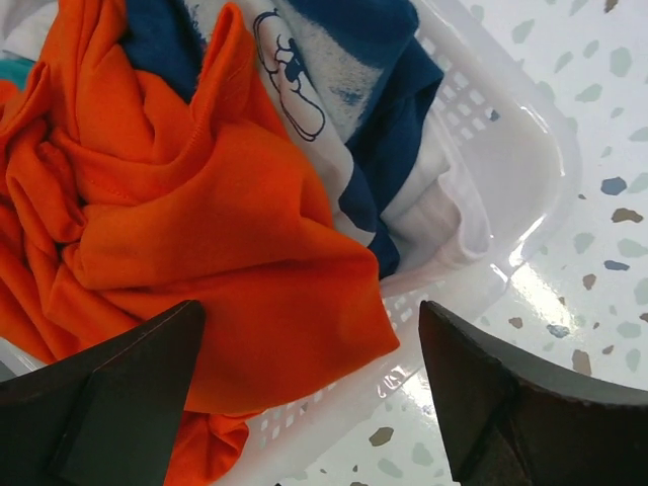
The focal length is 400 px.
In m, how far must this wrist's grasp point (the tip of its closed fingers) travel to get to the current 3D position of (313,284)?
0.011

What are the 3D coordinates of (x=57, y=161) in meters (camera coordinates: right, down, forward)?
(-0.118, -0.037, 0.169)

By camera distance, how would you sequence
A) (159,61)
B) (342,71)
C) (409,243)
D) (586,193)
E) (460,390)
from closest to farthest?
(460,390) < (342,71) < (159,61) < (409,243) < (586,193)

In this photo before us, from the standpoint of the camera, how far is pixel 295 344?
15.9 cm

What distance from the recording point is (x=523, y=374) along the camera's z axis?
82mm

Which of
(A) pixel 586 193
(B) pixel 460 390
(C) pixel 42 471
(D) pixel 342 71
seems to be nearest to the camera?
(C) pixel 42 471

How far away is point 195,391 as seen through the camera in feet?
0.529

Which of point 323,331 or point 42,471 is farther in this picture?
point 323,331

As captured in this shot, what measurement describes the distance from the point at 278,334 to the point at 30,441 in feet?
0.319

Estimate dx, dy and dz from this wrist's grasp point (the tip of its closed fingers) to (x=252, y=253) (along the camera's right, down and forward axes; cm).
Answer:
(-1.9, -2.2, -0.8)

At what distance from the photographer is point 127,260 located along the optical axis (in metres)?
0.143

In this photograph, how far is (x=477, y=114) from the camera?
7.29 inches

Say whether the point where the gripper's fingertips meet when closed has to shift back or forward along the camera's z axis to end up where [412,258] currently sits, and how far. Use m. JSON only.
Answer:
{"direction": "forward", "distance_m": 0.049}

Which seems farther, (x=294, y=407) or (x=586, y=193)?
(x=586, y=193)

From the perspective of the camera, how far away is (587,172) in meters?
0.259

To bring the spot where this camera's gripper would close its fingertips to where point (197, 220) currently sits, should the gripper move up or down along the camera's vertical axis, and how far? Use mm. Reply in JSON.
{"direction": "up", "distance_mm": 33}

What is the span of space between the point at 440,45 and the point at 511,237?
0.087 meters

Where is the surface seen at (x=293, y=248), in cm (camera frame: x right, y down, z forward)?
(-1.3, 0.1, 14.0)

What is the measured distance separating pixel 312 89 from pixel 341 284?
0.251ft

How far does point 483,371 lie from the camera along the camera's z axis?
91 millimetres

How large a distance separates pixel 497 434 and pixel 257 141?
107 millimetres

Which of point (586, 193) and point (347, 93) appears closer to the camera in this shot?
point (347, 93)

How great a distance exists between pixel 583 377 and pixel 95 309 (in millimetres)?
168

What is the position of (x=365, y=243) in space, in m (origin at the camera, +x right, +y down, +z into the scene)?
(0.017, -0.001, 0.191)

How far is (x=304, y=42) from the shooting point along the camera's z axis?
0.148 metres

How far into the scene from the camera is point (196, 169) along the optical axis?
0.428 feet

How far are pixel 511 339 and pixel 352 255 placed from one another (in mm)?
185
